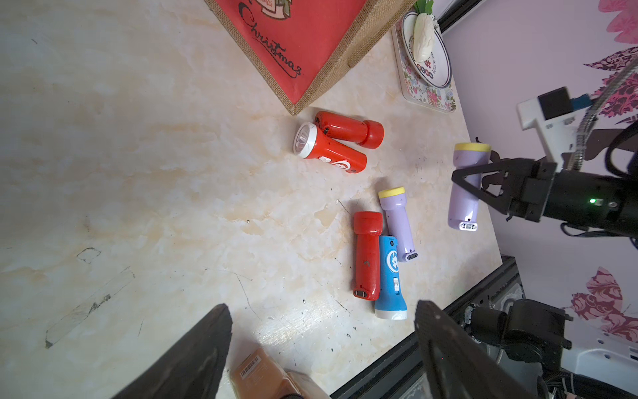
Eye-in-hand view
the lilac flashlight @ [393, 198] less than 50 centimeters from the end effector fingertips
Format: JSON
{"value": true}

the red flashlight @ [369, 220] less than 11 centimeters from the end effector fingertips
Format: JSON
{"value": false}

